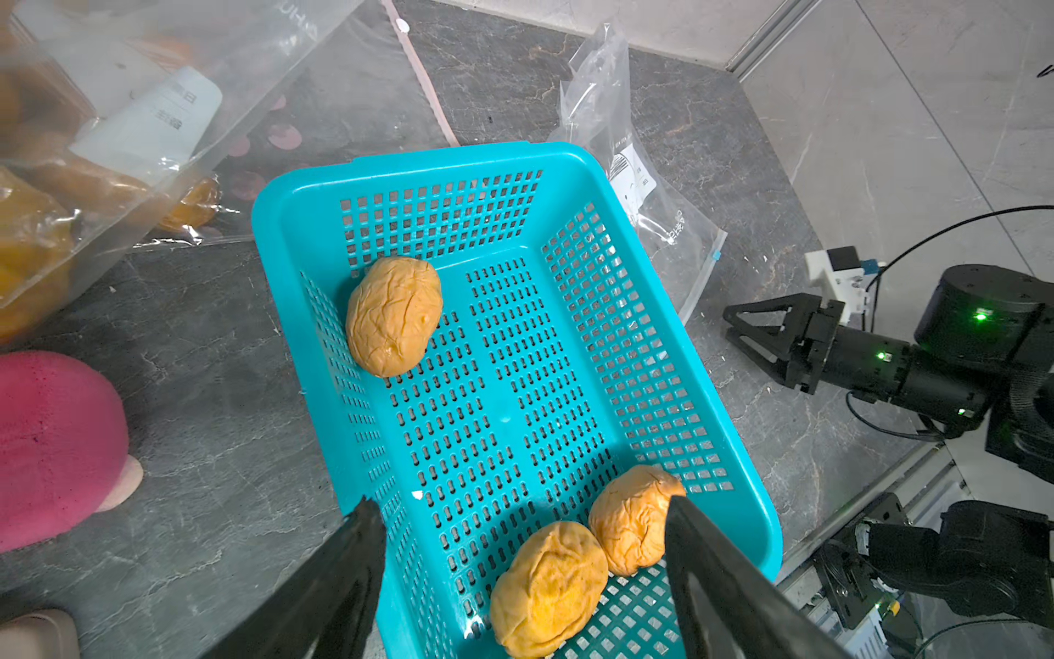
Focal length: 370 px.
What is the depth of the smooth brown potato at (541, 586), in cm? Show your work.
Physical span ≈ 6.0 cm
Opposite edges: (511, 564), (587, 620)
Apparent span = √((587 - 511)² + (620 - 564)²) = 94 px
Depth = focal length · physical span / apparent span = 370 · 6.0 / 94 = 23.6 cm
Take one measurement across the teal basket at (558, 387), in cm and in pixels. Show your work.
Physical span ≈ 26.3 cm
Opposite edges: (320, 442), (682, 327)
Apparent span = √((682 - 320)² + (442 - 327)²) = 380 px
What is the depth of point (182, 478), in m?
0.233
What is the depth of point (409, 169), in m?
0.249
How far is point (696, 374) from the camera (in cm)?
29.4
